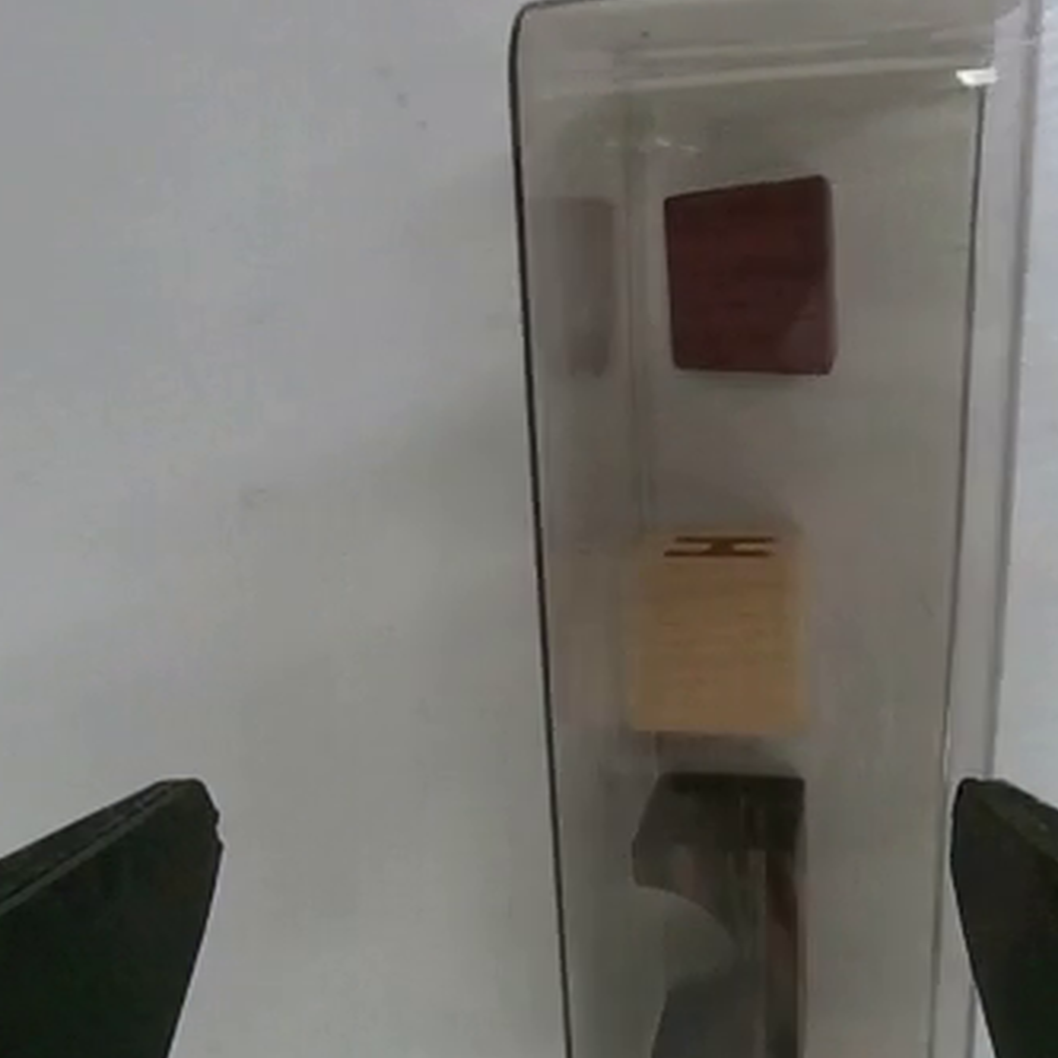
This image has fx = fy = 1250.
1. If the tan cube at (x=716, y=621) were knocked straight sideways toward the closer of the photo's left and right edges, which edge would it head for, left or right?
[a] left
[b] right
[b]
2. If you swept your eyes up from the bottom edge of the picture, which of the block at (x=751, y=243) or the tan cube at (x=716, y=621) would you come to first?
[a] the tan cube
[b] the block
[a]
